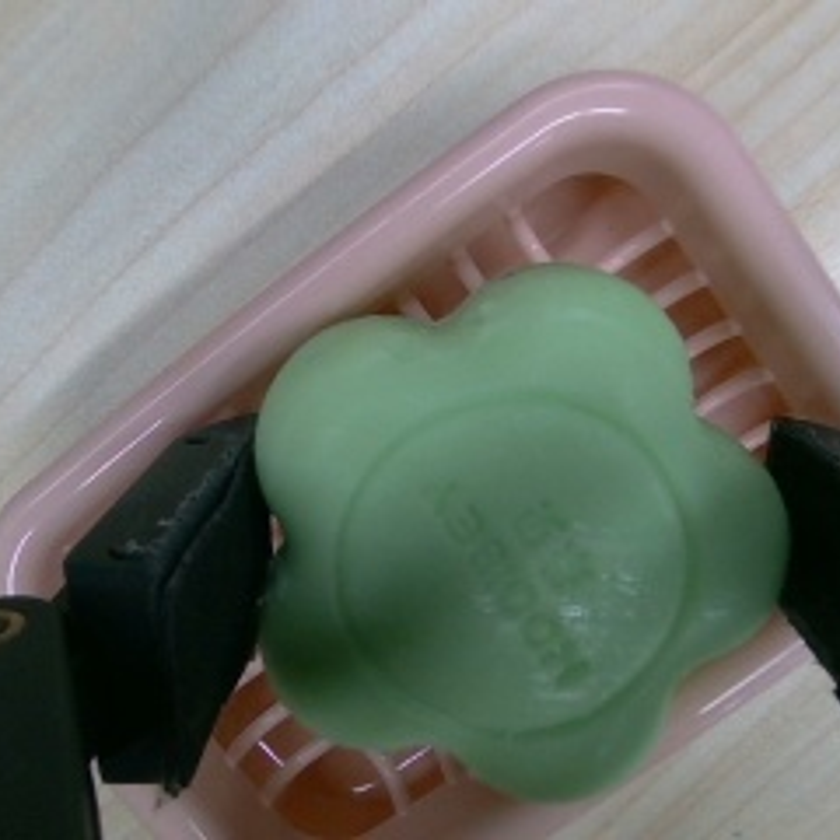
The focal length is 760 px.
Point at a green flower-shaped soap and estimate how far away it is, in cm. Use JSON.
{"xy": [519, 554], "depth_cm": 7.1}
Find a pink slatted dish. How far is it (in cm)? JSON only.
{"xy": [124, 449], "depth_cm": 10.4}
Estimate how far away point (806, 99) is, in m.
0.12
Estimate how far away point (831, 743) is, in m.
0.14
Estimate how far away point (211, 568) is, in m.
0.07
